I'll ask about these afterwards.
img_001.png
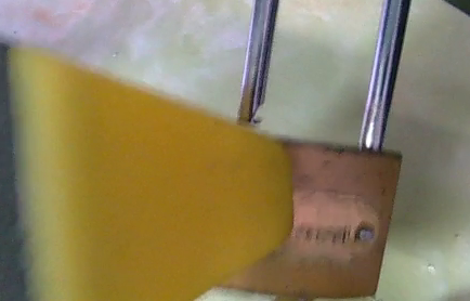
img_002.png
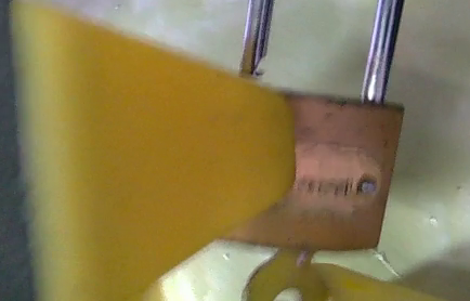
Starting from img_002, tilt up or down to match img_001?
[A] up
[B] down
[A]
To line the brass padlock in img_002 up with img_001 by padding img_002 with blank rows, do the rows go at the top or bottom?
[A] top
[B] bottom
[A]
